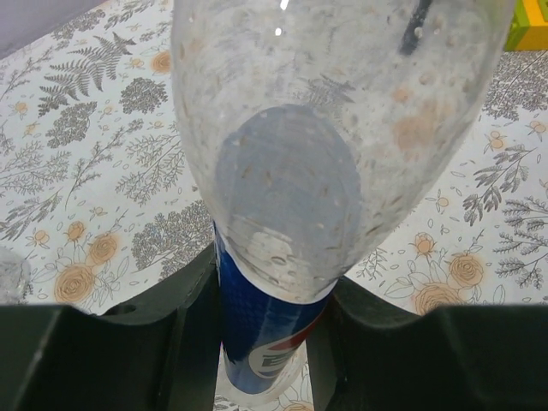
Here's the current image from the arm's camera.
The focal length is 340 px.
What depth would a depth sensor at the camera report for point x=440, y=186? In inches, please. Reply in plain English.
Maybe 12.5 inches.
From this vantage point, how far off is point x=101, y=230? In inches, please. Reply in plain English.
Around 13.2 inches.
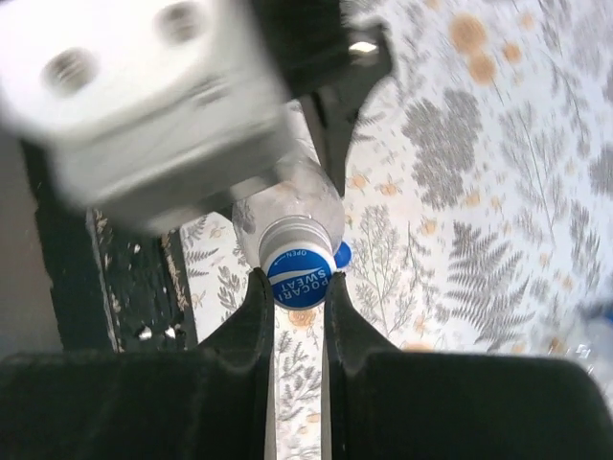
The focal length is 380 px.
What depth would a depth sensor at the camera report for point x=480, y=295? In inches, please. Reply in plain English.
Maybe 16.7 inches.
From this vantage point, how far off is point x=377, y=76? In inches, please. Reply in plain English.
Around 4.8 inches.
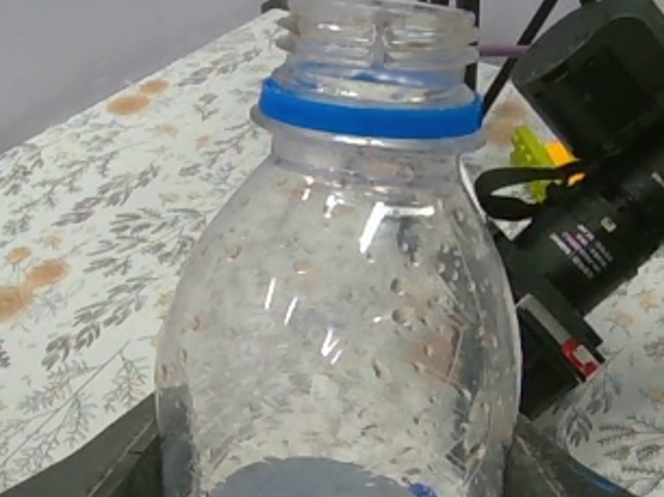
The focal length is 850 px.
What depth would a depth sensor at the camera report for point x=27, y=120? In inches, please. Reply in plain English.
Maybe 31.7 inches.
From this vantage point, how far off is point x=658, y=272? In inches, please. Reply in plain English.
Around 23.0 inches.
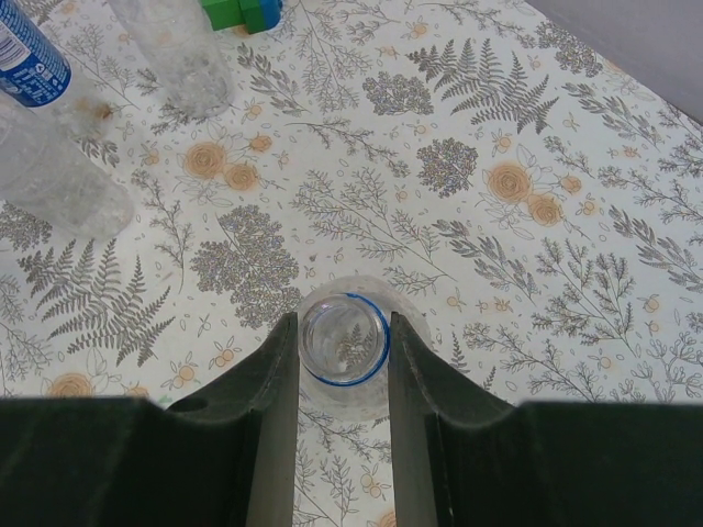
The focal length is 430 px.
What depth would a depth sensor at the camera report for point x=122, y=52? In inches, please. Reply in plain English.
Maybe 17.7 inches.
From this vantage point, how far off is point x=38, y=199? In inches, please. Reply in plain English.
Around 11.9 inches.
